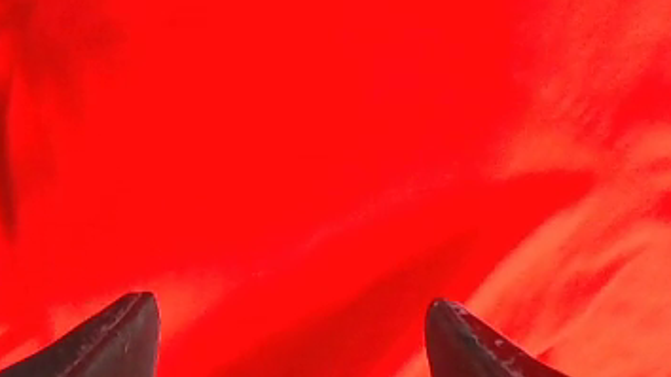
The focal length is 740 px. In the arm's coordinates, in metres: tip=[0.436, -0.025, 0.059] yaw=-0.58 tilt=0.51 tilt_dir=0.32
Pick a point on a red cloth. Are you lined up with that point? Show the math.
Red cloth: pixel (349, 40)
Spot straight below the gripper: (234, 214)
Offset right in the image: about 0.028 m
Offset up in the image: about 0.042 m
Image right, in the arm's axes = (cos(yaw), sin(yaw)) = (cos(-0.58), sin(-0.58)) = (0.836, -0.548)
Image up, in the arm's axes = (-sin(yaw), cos(yaw)) = (0.548, 0.836)
Move = offset right * image right + offset up * image up = 0.028 * (0.836, -0.548) + 0.042 * (0.548, 0.836) = (0.046, 0.020) m
Goal = tip + move = (0.436, -0.025) + (0.046, 0.020) = (0.482, -0.005) m
Length of the move = sqrt(0.046^2 + 0.020^2) = 0.050 m
Lined up (within 0.02 m)? 0.050 >= 0.02, so no
